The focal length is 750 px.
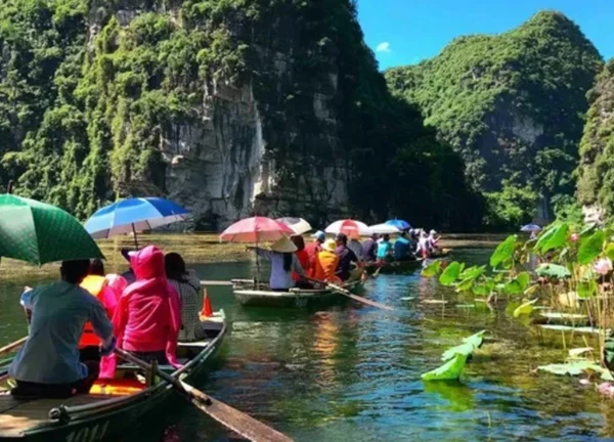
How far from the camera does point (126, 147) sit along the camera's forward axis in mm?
65812

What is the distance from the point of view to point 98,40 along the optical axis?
73.4 meters

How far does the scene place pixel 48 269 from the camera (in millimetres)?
23469

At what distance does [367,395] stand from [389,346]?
9.61ft

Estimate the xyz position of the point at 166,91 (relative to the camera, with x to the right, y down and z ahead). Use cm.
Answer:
(-1256, -1155, 6675)

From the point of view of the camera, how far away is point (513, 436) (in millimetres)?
6668

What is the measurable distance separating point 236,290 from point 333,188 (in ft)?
183

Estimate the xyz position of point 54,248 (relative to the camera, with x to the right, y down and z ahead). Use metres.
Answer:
(-1.76, 0.19, 5.21)

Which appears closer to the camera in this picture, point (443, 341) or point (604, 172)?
point (443, 341)

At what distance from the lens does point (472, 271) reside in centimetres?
1299

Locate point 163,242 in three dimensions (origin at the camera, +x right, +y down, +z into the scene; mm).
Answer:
(-7570, 1158, 39375)

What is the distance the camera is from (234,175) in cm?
6688

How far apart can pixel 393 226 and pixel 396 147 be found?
1922 inches

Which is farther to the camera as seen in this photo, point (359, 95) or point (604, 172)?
point (359, 95)

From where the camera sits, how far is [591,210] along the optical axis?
199 ft

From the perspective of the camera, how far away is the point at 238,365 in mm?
9656

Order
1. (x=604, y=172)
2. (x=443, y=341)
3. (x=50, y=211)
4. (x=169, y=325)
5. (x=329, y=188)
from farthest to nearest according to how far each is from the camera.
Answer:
1. (x=329, y=188)
2. (x=604, y=172)
3. (x=443, y=341)
4. (x=169, y=325)
5. (x=50, y=211)

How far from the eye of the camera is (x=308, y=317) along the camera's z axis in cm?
1369

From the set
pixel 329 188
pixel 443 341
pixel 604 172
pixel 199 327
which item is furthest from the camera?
pixel 329 188

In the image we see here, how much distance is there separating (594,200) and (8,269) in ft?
161

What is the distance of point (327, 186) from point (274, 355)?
59.6 m

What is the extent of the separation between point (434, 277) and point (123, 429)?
1678 centimetres

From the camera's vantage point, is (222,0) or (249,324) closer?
(249,324)
